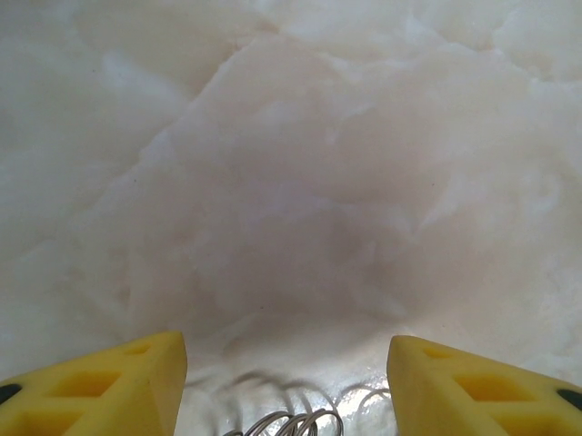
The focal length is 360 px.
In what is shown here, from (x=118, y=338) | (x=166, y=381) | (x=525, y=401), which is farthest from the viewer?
(x=118, y=338)

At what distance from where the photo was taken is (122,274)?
10.2 cm

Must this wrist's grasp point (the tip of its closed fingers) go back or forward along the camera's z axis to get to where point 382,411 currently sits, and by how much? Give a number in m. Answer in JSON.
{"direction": "forward", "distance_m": 0.021}

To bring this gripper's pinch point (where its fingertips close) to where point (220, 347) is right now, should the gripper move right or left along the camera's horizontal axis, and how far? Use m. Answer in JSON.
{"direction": "left", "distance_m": 0.020}

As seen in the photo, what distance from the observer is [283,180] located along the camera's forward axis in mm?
106

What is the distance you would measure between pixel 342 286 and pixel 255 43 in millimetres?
77

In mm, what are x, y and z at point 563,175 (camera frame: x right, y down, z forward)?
(92, -15, 117)

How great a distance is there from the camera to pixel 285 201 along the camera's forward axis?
10.7 centimetres

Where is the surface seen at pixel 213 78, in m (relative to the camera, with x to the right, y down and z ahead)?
(-0.020, -0.041, 0.102)

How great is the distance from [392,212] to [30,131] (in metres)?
0.11

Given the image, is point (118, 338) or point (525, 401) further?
point (118, 338)

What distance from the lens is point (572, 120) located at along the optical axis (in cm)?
11.6

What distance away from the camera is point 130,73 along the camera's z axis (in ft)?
0.33

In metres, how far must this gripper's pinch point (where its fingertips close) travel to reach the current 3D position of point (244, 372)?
0.02

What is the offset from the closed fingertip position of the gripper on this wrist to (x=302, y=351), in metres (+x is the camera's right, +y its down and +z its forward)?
(0.005, 0.006, 0.017)

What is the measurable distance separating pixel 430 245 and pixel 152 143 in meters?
0.09

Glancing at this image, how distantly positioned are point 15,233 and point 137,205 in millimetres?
34

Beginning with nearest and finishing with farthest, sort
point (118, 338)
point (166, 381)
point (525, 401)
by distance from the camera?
1. point (525, 401)
2. point (166, 381)
3. point (118, 338)

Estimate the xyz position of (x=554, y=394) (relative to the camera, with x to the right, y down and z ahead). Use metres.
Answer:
(0.048, 0.031, 0.063)

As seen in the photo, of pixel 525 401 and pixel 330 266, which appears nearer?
pixel 525 401

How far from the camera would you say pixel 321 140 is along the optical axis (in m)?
0.11

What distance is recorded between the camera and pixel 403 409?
84 mm

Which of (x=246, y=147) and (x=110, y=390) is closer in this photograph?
(x=110, y=390)

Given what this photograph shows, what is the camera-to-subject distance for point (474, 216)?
0.375 feet

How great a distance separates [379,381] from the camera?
114mm

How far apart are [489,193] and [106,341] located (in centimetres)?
12.6

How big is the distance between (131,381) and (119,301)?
0.138 feet
